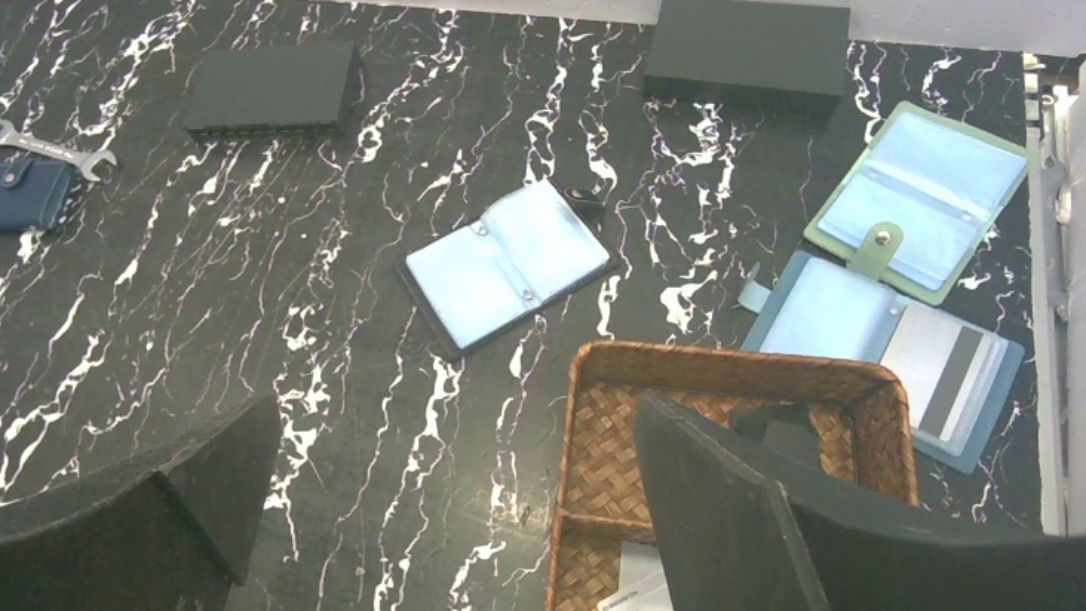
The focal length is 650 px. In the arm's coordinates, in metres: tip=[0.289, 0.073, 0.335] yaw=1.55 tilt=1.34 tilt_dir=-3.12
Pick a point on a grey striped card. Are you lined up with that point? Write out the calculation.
Grey striped card: pixel (939, 378)
Going straight down, the gripper lands at: (529, 560)
Gap right in the picture ≈ 0.284 m
Gap up in the picture ≈ 0.105 m
Picture right, in the arm's axes = (cos(yaw), sin(yaw)) = (cos(1.55), sin(1.55)) = (0.021, 1.000)
Picture up, in the arm's axes = (-sin(yaw), cos(yaw)) = (-1.000, 0.021)
Move = gap right × picture right + gap up × picture up = 0.284 × (0.021, 1.000) + 0.105 × (-1.000, 0.021) = (-0.099, 0.286) m
New position = tip + move = (0.289, 0.073) + (-0.099, 0.286) = (0.190, 0.359) m
Distance to move = √((-0.099)² + 0.286²) = 0.303 m
Lined up (within 0.02 m)? 0.303 ≥ 0.02, so no
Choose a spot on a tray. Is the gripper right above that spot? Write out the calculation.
Tray: pixel (724, 367)
Going straight down, the gripper lands at: (529, 560)
Gap right in the picture ≈ 0.135 m
Gap up in the picture ≈ 0.106 m
Picture right, in the arm's axes = (cos(yaw), sin(yaw)) = (cos(1.55), sin(1.55)) = (0.021, 1.000)
Picture up, in the arm's axes = (-sin(yaw), cos(yaw)) = (-1.000, 0.021)
Move = gap right × picture right + gap up × picture up = 0.135 × (0.021, 1.000) + 0.106 × (-1.000, 0.021) = (-0.103, 0.137) m
New position = tip + move = (0.289, 0.073) + (-0.103, 0.137) = (0.186, 0.210) m
Distance to move = √((-0.103)² + 0.137²) = 0.171 m
Lined up (within 0.02 m)? 0.171 ≥ 0.02, so no
